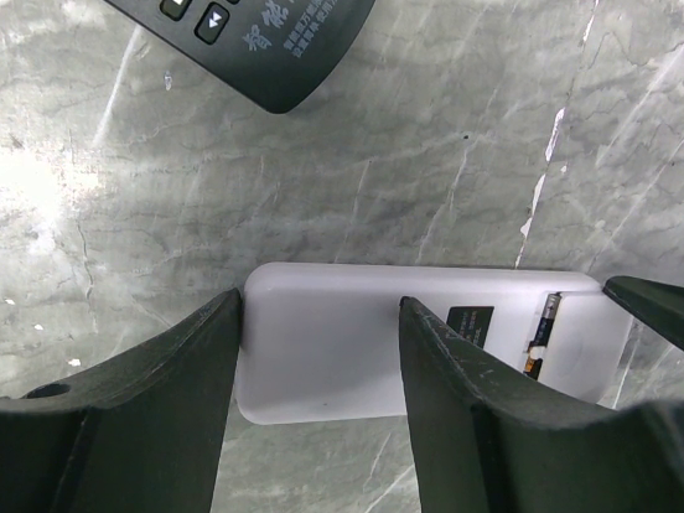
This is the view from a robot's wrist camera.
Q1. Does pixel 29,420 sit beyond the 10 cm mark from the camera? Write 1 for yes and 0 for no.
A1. 0

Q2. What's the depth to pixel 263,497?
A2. In camera coordinates, pixel 263,497 has a depth of 19.3 cm.

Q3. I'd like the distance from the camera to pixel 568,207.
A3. Pixel 568,207 sits 17.9 cm from the camera.

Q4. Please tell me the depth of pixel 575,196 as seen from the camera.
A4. Along the camera's viewing axis, pixel 575,196 is 17.7 cm out.

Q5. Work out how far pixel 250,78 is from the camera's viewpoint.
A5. In camera coordinates, pixel 250,78 has a depth of 10.7 cm.

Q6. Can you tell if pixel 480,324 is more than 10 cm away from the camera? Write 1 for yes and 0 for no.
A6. 1

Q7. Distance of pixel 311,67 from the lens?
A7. Pixel 311,67 sits 11.0 cm from the camera.

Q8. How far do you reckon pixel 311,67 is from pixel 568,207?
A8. Measured point to point, pixel 311,67 and pixel 568,207 are 11.7 cm apart.

